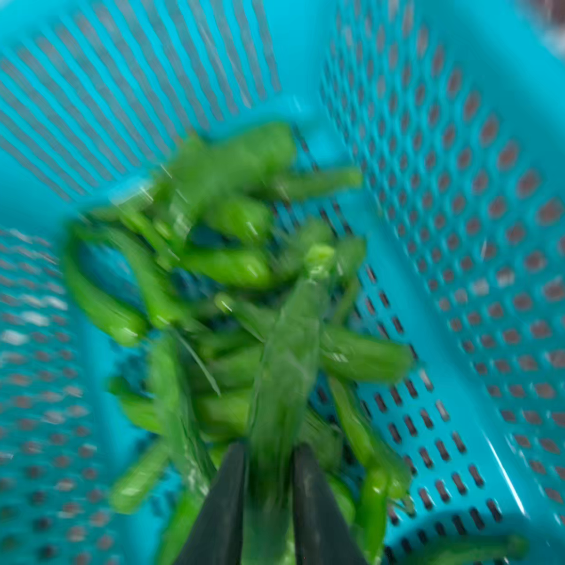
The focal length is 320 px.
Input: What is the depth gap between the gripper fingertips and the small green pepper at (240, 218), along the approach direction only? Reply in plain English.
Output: The along-axis distance from the fingertips to the small green pepper at (240, 218) works out to 4.5 in.
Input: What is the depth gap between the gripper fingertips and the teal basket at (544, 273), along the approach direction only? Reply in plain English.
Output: The along-axis distance from the fingertips to the teal basket works out to 1.5 in.
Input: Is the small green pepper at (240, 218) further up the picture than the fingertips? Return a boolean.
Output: True.
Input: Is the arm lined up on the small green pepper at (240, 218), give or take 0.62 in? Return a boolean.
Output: false
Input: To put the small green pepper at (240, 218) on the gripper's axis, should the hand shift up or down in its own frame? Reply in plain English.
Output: To aim directly at the small green pepper at (240, 218), the end effector must shift, in its own frame, up.
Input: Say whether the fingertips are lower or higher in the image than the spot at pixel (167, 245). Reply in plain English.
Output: The fingertips are lower in the image.
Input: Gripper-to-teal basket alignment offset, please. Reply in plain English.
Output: In the plane perpendicular to the gripper's axis, the tool must move to align with the teal basket by 3.8 in to the right and 1.6 in up.
